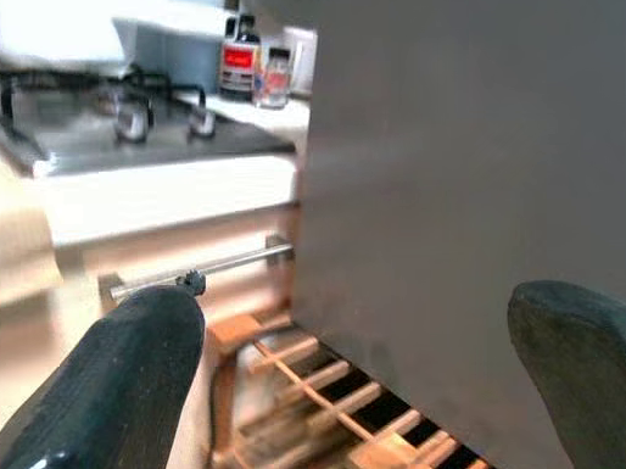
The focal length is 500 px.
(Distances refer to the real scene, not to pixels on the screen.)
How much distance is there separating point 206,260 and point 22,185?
0.579ft

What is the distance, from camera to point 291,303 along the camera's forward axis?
53.4 cm

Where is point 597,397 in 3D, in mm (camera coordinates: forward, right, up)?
(73, 43, -25)

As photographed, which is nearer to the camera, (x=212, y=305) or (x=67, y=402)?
(x=67, y=402)

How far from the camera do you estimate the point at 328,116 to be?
0.45 metres

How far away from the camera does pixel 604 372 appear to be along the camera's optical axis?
71 millimetres

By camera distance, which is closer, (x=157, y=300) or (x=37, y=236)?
(x=157, y=300)

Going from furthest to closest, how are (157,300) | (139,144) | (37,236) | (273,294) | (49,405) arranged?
(273,294) > (139,144) > (37,236) > (157,300) > (49,405)

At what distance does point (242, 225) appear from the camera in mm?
489

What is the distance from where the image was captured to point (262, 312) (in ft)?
1.78

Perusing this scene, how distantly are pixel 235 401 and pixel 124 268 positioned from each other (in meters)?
0.22

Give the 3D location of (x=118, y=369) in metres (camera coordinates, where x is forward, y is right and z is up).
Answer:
(0.065, -0.026, -0.018)

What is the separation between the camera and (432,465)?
0.38 meters

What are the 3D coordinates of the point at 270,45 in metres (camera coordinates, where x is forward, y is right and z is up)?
(0.873, -0.073, 0.329)

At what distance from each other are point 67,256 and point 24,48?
0.37 metres

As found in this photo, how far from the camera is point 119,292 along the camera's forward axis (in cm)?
42.1

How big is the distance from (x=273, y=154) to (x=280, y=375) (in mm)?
217

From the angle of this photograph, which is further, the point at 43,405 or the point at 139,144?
the point at 139,144

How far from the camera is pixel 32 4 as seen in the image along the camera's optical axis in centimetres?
59.0

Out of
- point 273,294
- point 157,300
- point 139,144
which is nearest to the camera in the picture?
point 157,300

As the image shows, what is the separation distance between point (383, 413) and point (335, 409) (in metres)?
0.05

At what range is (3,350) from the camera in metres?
0.38
